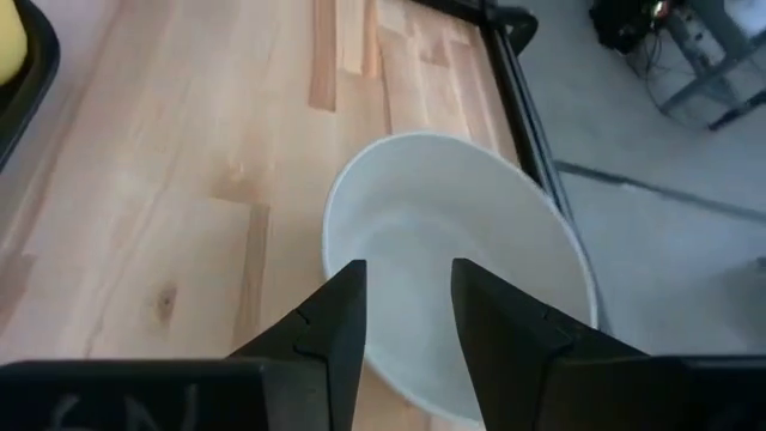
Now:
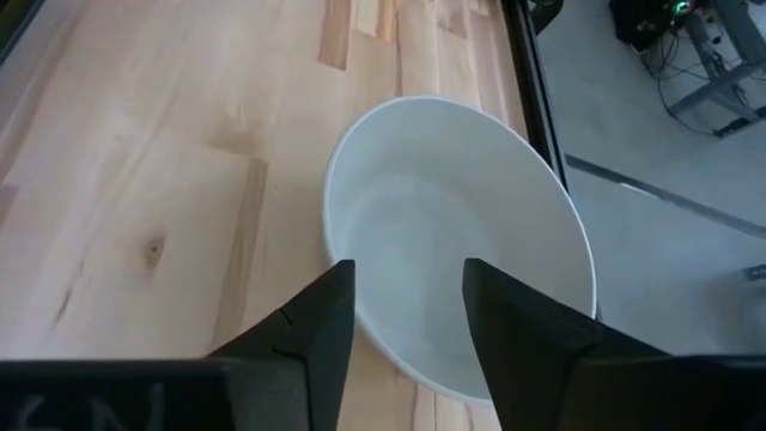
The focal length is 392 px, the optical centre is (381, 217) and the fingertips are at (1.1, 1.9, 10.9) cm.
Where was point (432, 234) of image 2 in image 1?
[431, 262]
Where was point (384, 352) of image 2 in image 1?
[391, 385]
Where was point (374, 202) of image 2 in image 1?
[373, 236]
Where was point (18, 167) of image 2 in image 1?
[35, 236]
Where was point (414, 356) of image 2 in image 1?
[421, 387]
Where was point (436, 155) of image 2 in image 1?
[429, 186]
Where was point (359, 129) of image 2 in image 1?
[353, 172]
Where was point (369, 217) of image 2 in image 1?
[369, 249]
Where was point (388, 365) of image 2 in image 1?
[397, 399]
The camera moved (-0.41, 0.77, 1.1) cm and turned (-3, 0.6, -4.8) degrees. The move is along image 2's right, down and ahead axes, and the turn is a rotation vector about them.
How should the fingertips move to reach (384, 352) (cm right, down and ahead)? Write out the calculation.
Same point in image 1: (391, 385)
Lens distortion: small
With the camera's turn undone = (391, 385) rotated by (3, -0.6, 4.8) degrees = (374, 361)
Parallax in x = 374 - 384 = -10 px
Pixels from centre = 374 - 381 = -7 px
Depth = (focal length * move right - pixels from centre * move ahead) / parallax = (392 * (-0.41) - (-7) * 1.1) / (-10) = (-160.72 - (-7.7)) / (-10) = -153.02 / (-10) = 15.3 cm
Right of the camera = (x - centre x) * depth / focal length = (384 - 381) * 15.3 / 392 = 0.1 cm
Down from the camera = (y - centre y) * depth / focal length = (352 - 217) * 15.3 / 392 = 5.3 cm
Offset = (right, down, depth) - fingertips = (0.1, 5.3, 15.3) - (1.1, 1.9, 10.9) = (-1.0, 3.4, 4.4) cm
Would closing now pinch that exact spot? no
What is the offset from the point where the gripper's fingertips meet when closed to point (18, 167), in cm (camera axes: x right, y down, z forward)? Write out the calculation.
Same point in image 1: (35, 236)
Lens distortion: small, but there's too little parallax to triangulate reliably
Estimated depth ~ 18.3 cm
Right of the camera ~ -17.2 cm
Down from the camera ~ -2.4 cm
Offset = (right, down, depth) - fingertips = (-17.2, -2.4, 18.3) - (1.1, 1.9, 10.9) = (-18.3, -4.3, 7.4) cm
Would closing now pinch that exact spot? no
